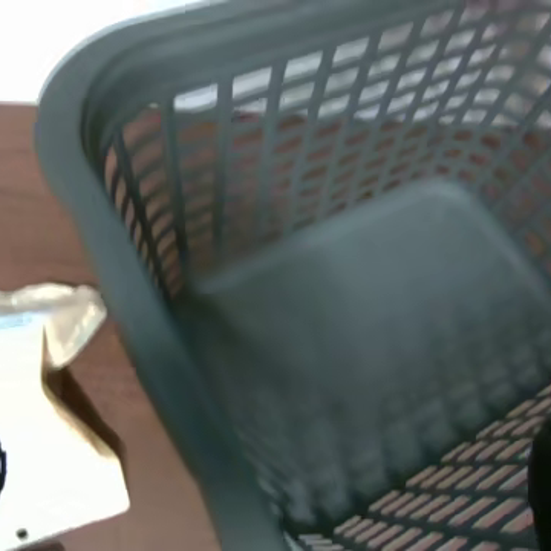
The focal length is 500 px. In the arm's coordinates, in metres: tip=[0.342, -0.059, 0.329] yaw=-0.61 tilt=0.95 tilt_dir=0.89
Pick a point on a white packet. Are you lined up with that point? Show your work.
White packet: pixel (14, 400)
Where the gripper would land, going straight down: (210, 485)
Error right in the image ≈ -0.137 m
Error up in the image ≈ 0.077 m
Image right, in the arm's axes = (cos(yaw), sin(yaw)) = (cos(-0.61), sin(-0.61)) = (0.820, -0.573)
Image up, in the arm's axes = (-sin(yaw), cos(yaw)) = (0.573, 0.820)
Move = error right · image right + error up · image up = -0.137 · (0.820, -0.573) + 0.077 · (0.573, 0.820) = (-0.068, 0.142) m
Goal = tip + move = (0.342, -0.059) + (-0.068, 0.142) = (0.274, 0.083) m
Distance to move = √((-0.068)² + 0.142²) = 0.157 m
Lined up (within 0.02 m)? 0.157 ≥ 0.02, so no
